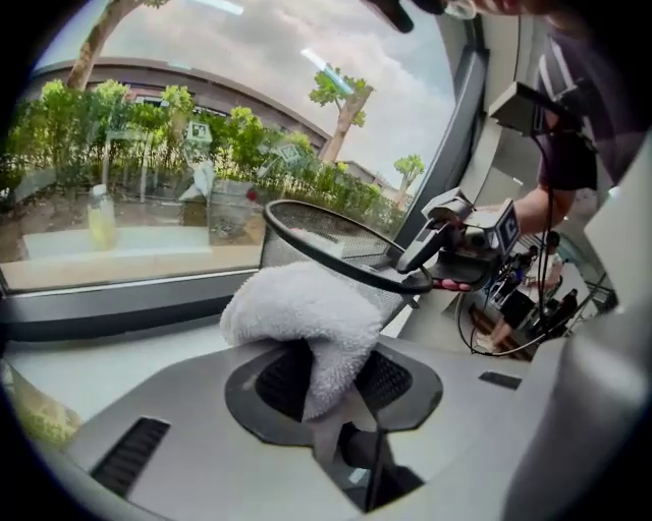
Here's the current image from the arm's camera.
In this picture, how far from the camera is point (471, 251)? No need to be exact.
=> ~173 mm
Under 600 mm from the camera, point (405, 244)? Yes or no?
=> No
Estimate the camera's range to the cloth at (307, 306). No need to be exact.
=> ~79 mm
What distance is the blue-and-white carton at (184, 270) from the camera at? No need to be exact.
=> The camera can't see the blue-and-white carton from here.
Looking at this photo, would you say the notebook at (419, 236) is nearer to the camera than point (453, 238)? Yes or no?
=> I'd need a view that shows the notebook, and this one doesn't.
